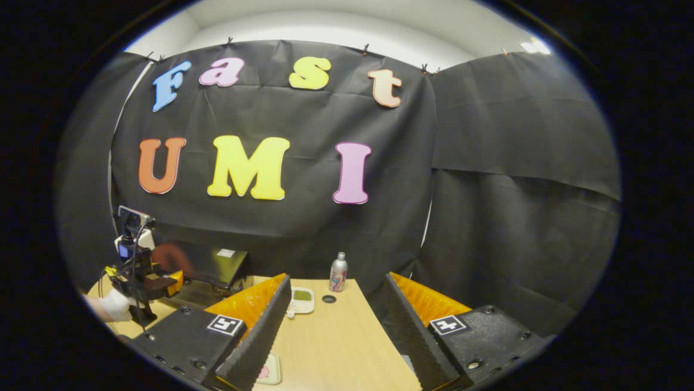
How far away does the spot at pixel (208,152) sit from the point where this was shot (metres)? A rough figure will do. Number only. 0.66
How far away does the spot at pixel (238,170) sit from the point where this was shot (metres)? A rough figure will do. Number only. 0.73
How far away does the spot at pixel (459,148) sit from the point where this was shot (metres)? A rough figure will do. Number only. 0.81
How far away does the spot at pixel (300,340) sit from the point where this was shot (metres)? A rough figure will do. Number only. 0.37
How far away does the spot at pixel (190,145) sit from the point where this was shot (metres)? A rough figure will do. Number only. 0.62
How far away does the spot at pixel (197,163) sit from the point where this was shot (metres)? A rough figure will do. Number only. 0.64
Where along the depth axis is the spot at pixel (316,231), counting from the camera (metres)? A rough figure will do. Number only. 0.84
